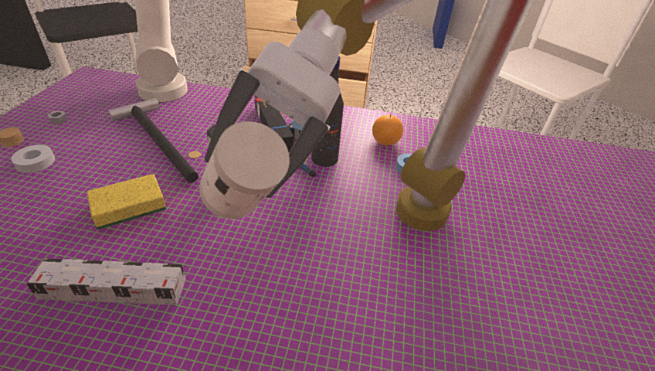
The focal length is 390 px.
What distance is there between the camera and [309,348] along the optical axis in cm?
53.7

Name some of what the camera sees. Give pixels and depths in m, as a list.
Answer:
- bottle (243, 169): 0.336 m
- nut (57, 117): 0.896 m
- sponge (125, 201): 0.684 m

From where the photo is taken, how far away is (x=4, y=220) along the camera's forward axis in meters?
0.68

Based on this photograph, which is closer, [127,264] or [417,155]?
[127,264]

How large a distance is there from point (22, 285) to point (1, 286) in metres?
0.03

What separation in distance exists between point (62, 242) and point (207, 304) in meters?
0.28

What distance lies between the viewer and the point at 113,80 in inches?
42.69

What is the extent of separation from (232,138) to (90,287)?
0.37 m

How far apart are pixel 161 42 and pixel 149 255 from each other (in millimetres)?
561

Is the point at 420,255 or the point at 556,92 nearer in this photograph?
the point at 420,255

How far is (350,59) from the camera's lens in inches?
77.34

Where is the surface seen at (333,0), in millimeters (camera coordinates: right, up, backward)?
(7, 239, -508)

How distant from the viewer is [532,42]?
198.2 centimetres

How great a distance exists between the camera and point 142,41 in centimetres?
93.8

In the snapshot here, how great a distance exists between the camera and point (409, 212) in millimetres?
709

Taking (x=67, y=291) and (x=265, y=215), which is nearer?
(x=67, y=291)

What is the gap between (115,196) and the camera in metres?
0.69

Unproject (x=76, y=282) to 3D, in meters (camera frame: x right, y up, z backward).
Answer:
(-0.351, -0.135, -0.548)
